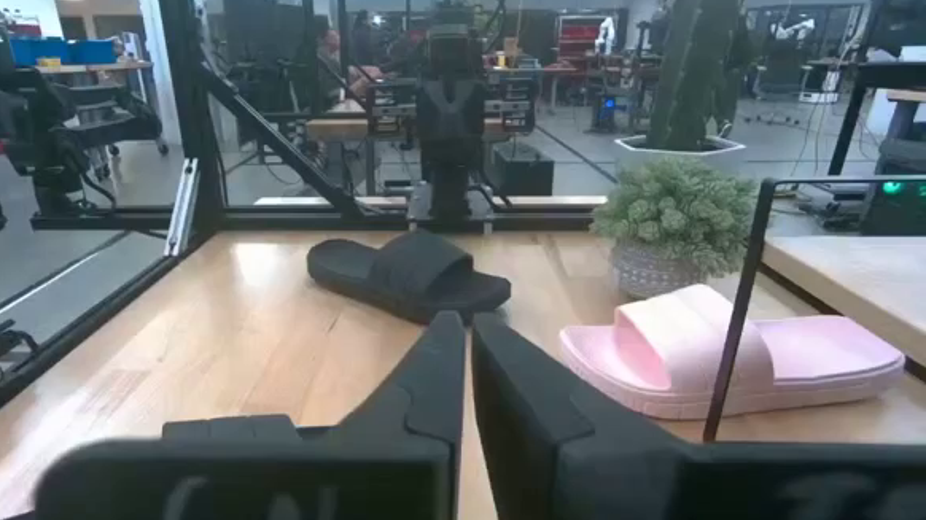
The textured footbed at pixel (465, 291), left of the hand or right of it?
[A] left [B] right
[B] right
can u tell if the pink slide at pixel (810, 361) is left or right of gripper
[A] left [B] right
[B] right
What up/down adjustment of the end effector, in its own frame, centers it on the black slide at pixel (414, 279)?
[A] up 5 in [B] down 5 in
[B] down 5 in
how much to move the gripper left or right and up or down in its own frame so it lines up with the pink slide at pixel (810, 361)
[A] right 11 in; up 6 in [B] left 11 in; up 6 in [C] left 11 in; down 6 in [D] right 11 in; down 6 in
[D] right 11 in; down 6 in
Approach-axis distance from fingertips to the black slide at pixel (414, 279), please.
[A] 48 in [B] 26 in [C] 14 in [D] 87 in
[C] 14 in
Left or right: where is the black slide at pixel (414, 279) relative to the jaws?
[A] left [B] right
[A] left
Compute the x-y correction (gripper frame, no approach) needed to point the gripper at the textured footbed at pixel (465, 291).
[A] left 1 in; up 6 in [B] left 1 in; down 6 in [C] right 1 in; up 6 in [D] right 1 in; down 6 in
[D] right 1 in; down 6 in
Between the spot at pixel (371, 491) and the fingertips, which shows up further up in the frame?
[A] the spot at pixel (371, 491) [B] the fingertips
[B] the fingertips
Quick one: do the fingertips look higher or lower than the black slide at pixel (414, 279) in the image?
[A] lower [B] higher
[A] lower
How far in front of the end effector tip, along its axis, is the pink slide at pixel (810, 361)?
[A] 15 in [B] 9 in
[B] 9 in
